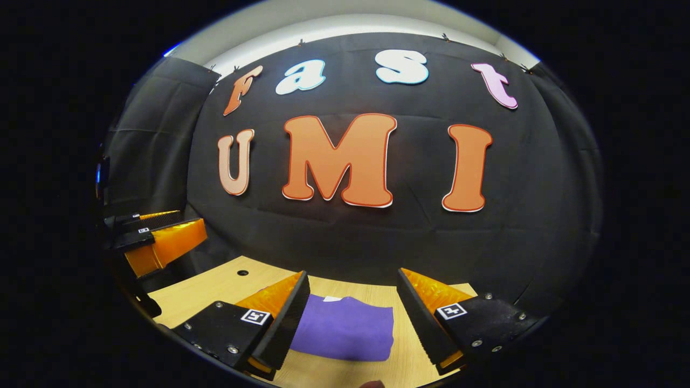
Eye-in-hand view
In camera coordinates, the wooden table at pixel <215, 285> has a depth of 42.9 cm.
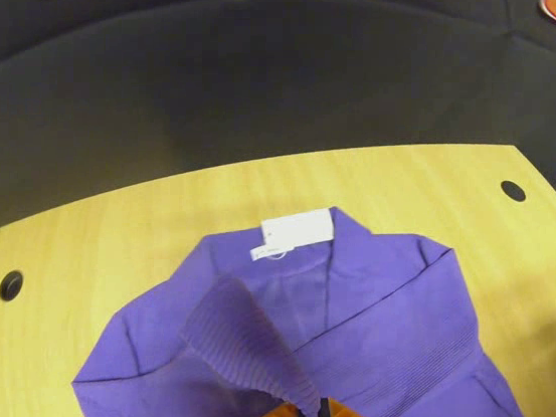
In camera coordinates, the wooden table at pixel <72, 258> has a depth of 42.8 cm.
